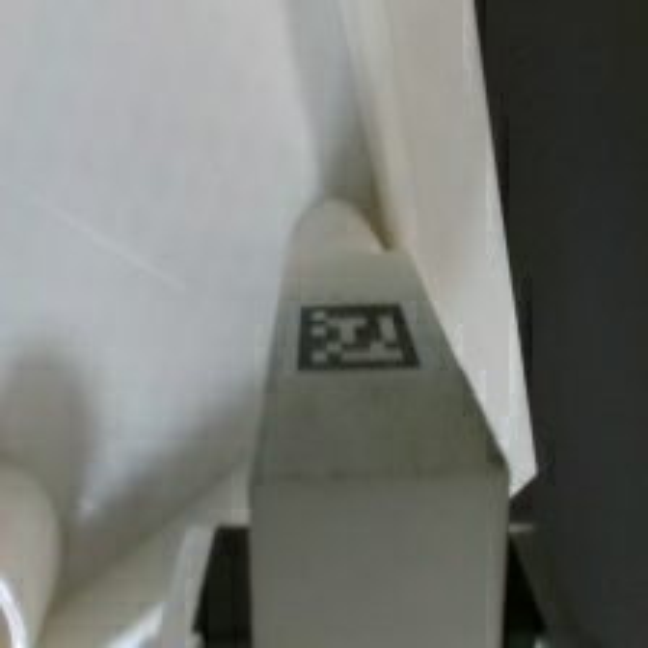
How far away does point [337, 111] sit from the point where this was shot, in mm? 137
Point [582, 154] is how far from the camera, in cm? 15.4
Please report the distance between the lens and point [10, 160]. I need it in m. 0.127
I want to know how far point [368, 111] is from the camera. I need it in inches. 5.0
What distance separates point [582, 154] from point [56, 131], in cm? 16.3
